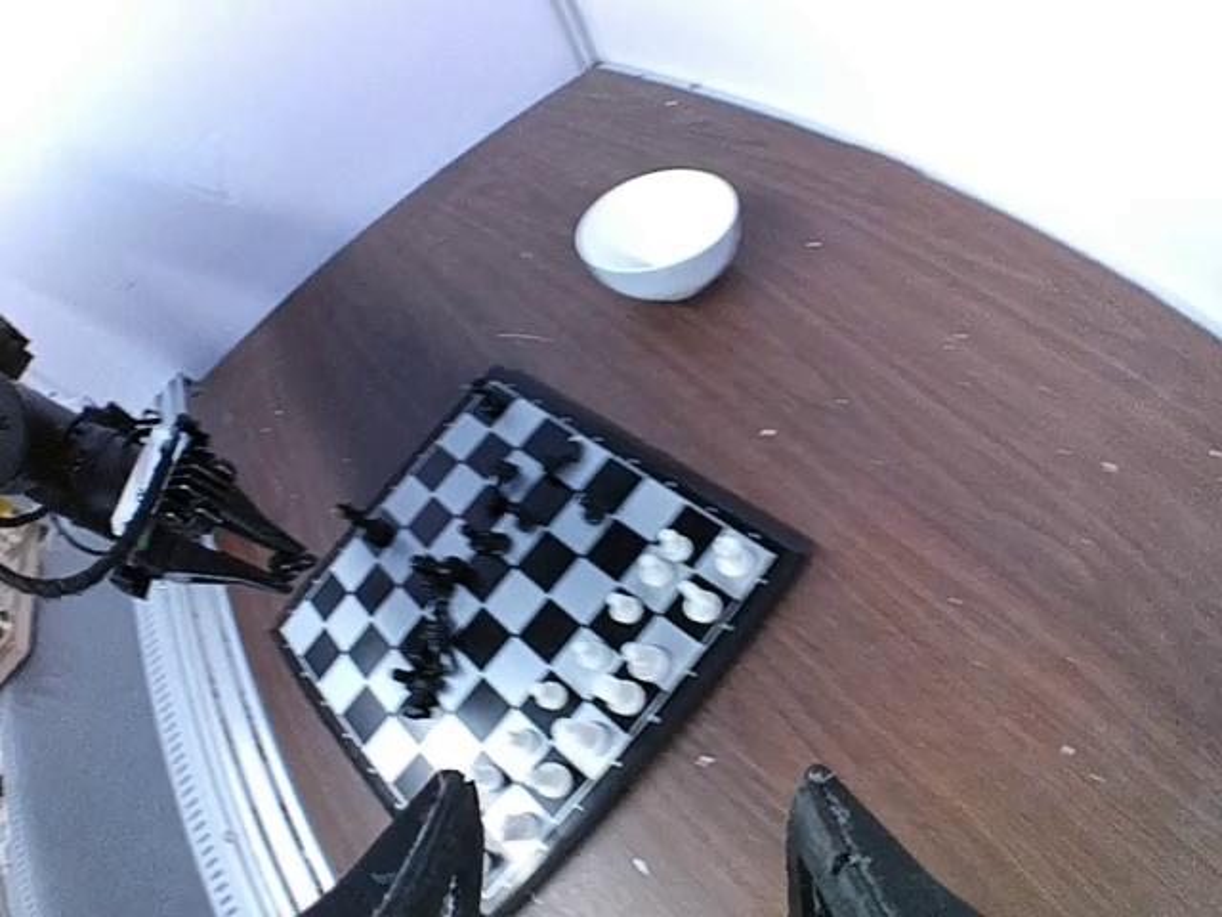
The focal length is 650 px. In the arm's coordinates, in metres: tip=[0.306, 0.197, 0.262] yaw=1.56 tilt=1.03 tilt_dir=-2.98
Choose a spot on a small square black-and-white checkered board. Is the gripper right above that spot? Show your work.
Small square black-and-white checkered board: pixel (537, 600)
Going straight down, the gripper lands at: (769, 821)
Error right in the picture ≈ -0.125 m
Error up in the picture ≈ 0.135 m
Picture right, in the arm's axes = (cos(yaw), sin(yaw)) = (cos(1.56), sin(1.56)) = (0.011, 1.000)
Picture up, in the arm's axes = (-sin(yaw), cos(yaw)) = (-1.000, 0.011)
Move = error right × picture right + error up × picture up = -0.125 × (0.011, 1.000) + 0.135 × (-1.000, 0.011) = (-0.136, -0.124) m
Goal = tip + move = (0.306, 0.197) + (-0.136, -0.124) = (0.170, 0.073) m
Distance to move = √((-0.136)² + (-0.124)²) = 0.184 m
Lined up (within 0.02 m)? 0.184 ≥ 0.02, so no
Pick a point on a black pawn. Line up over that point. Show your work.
Black pawn: pixel (379, 533)
Going straight down, the gripper lands at: (769, 821)
Error right in the picture ≈ -0.253 m
Error up in the picture ≈ 0.195 m
Picture right, in the arm's axes = (cos(yaw), sin(yaw)) = (cos(1.56), sin(1.56)) = (0.011, 1.000)
Picture up, in the arm's axes = (-sin(yaw), cos(yaw)) = (-1.000, 0.011)
Move = error right × picture right + error up × picture up = -0.253 × (0.011, 1.000) + 0.195 × (-1.000, 0.011) = (-0.198, -0.251) m
Goal = tip + move = (0.306, 0.197) + (-0.198, -0.251) = (0.108, -0.054) m
Distance to move = √((-0.198)² + (-0.251)²) = 0.320 m
Lined up to begin with (within 0.02 m)? 0.320 ≥ 0.02, so no
